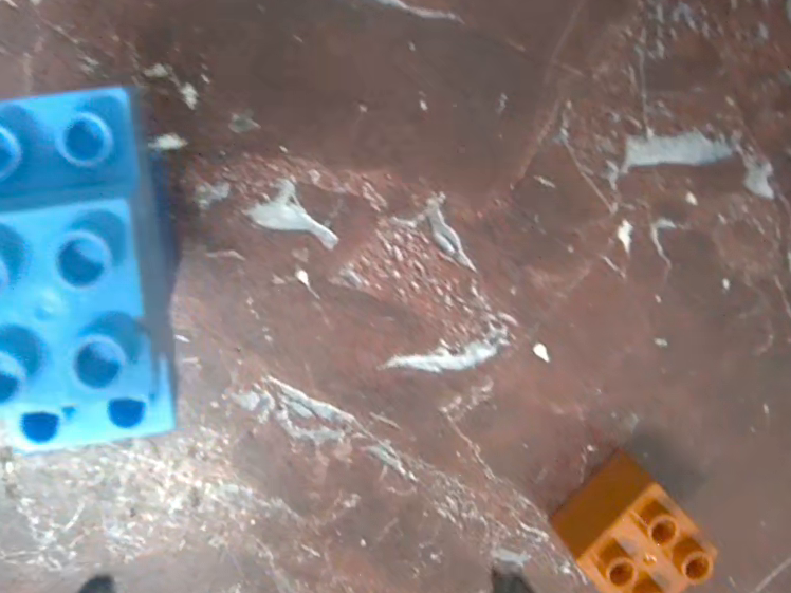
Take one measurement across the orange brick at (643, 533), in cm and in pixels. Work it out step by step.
Actual span ≈ 3.1 cm
Edge pixels: (594, 581), (675, 503)
Span in pixels = √((675 - 594)² + (581 - 503)²) = 112 px
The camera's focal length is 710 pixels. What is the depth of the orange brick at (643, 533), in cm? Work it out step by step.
Depth = focal length · actual span / span in pixels = 710 · 3.1 / 112 = 19.7 cm
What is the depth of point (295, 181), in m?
0.196
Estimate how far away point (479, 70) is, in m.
0.196
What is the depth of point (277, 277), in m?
0.199
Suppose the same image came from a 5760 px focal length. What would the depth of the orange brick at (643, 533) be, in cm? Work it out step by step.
Depth = focal length · actual span / span in pixels = 5760 · 3.1 / 112 = 159.4 cm
